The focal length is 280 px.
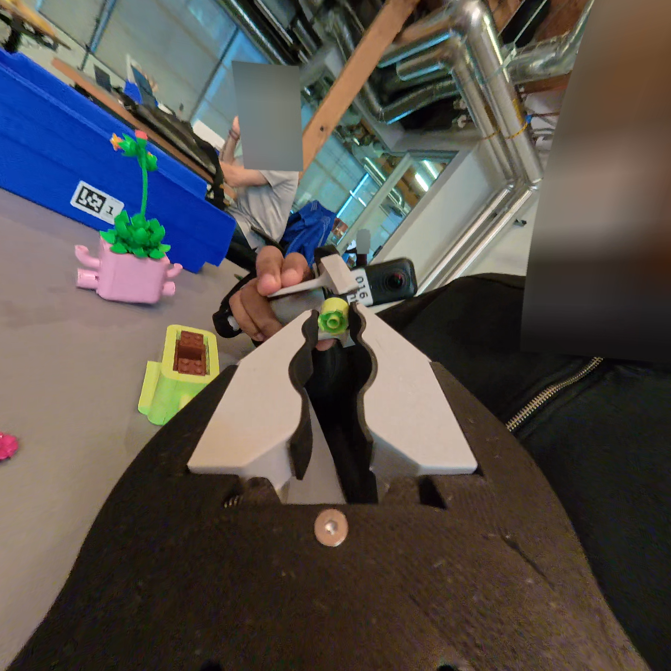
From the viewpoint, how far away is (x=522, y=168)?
260.1cm

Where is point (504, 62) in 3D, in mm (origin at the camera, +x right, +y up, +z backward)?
(1174, 1905, -1961)

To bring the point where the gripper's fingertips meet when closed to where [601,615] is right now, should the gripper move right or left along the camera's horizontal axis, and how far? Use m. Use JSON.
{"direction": "right", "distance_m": 0.041}

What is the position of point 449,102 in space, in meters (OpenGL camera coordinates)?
(1.259, 2.570, -3.106)

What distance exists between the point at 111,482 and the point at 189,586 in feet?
0.47

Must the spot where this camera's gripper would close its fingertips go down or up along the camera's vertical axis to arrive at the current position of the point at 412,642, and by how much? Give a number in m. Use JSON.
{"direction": "down", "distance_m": 0.056}

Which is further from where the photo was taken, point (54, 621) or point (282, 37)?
point (282, 37)

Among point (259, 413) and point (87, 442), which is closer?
point (259, 413)

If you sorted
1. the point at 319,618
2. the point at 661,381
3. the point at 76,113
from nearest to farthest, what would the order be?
the point at 319,618, the point at 661,381, the point at 76,113

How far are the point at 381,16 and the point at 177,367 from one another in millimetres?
3258

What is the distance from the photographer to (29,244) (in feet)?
0.80

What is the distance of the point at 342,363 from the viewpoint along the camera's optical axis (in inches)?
14.87

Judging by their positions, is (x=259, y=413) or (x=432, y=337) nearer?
(x=259, y=413)

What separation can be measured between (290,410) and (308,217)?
2.14 m

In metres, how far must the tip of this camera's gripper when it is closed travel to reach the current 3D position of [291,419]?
0.09

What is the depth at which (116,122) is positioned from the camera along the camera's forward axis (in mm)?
421

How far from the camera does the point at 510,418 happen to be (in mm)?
225

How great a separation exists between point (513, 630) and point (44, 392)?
0.22 m

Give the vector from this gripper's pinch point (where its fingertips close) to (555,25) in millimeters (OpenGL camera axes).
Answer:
(1782, 2495, -2128)

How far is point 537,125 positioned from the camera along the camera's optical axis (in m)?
2.61

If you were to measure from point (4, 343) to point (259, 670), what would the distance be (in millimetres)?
228

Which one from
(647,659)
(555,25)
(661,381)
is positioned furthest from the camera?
(555,25)

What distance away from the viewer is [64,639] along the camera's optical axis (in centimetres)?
4.1

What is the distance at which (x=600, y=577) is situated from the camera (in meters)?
0.16

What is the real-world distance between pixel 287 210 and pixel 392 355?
1.97m

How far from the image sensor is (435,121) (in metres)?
3.35

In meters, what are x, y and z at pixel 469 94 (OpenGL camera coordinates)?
(1.072, 1.936, -2.258)
